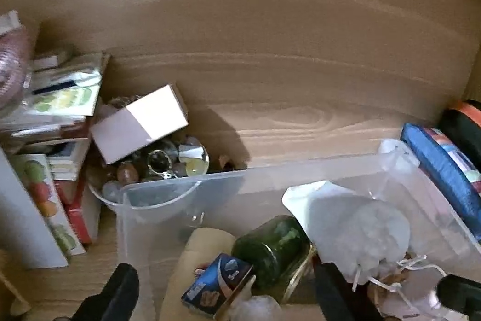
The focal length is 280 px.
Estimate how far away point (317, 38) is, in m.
0.247
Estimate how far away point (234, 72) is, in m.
0.260
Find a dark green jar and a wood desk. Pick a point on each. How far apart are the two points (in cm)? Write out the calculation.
Dark green jar: at (271, 251), depth ≈ 19.6 cm
Wood desk: at (320, 117), depth ≈ 31.5 cm
Offset in the image plane ≈ 15.2 cm
Depth offset = 31.5 - 19.6 = 11.9 cm
Straight-line distance = sqrt(offset in the image plane^2 + depth offset^2) = sqrt(15.2^2 + 11.9^2) = 19.3 cm
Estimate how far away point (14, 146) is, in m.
0.139
